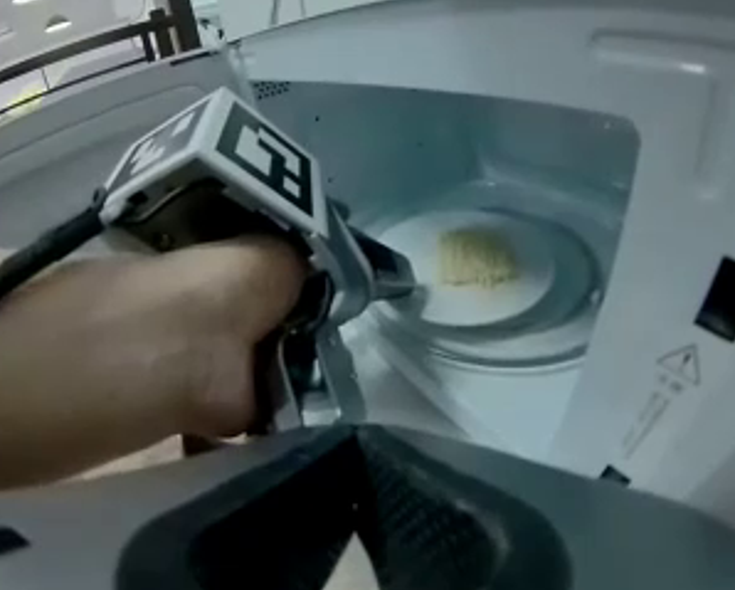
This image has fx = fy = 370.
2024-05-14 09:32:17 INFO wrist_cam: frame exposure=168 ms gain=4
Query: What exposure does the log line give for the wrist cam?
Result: 168 ms
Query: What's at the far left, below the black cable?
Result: It's a person's bare forearm.
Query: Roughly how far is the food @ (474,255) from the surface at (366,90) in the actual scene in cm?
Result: Roughly 19.8 cm.
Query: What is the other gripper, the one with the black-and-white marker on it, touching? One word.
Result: Plate
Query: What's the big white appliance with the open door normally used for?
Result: Heating food
